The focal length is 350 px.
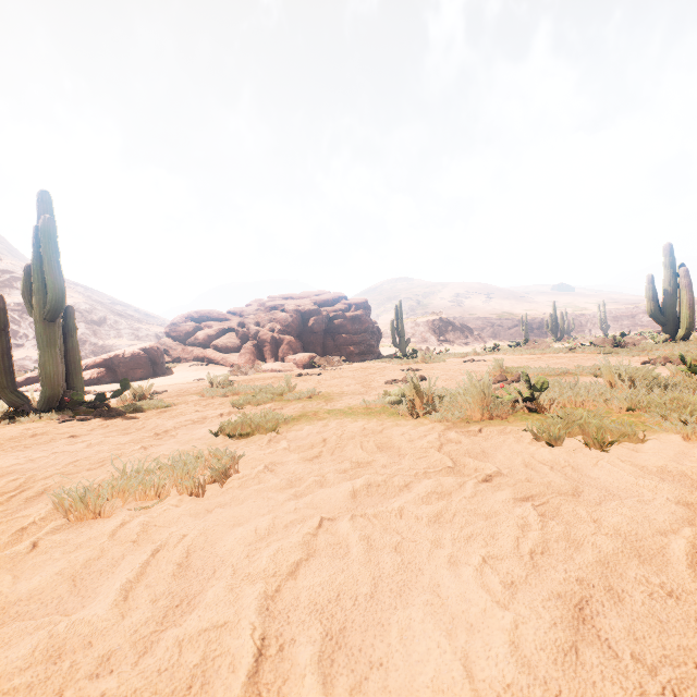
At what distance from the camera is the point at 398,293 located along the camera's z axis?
77.2 meters

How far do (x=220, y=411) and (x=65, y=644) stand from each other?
3888mm

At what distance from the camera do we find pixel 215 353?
17.1 m

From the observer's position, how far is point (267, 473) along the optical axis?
6.53 ft

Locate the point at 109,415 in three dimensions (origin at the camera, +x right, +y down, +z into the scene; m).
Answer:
(-3.33, 0.93, 4.85)

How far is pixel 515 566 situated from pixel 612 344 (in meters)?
11.0

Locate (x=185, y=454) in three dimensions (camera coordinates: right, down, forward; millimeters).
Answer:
(-1146, 747, 2453)

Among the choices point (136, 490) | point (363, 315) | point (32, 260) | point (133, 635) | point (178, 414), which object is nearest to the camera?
point (133, 635)

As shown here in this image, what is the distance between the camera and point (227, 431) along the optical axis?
3.05 meters

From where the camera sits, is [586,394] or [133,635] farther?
[586,394]

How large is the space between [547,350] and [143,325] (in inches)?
2275

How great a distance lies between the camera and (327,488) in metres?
1.66

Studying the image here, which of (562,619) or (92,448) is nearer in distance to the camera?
(562,619)

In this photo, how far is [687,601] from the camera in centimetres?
84

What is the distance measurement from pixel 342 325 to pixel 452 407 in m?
15.5

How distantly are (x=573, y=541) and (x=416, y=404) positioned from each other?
7.24 ft

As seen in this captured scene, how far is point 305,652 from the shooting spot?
29.4 inches

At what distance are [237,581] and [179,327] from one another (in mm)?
20339

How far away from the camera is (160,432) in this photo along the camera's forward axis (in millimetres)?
3336

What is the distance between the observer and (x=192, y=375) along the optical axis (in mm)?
14047

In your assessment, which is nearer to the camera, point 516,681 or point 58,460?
point 516,681

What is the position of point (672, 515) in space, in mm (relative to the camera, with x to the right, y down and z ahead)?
(1105, 570, 1188)

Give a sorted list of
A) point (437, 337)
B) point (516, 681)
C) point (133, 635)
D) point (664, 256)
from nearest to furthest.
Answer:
point (516, 681), point (133, 635), point (664, 256), point (437, 337)
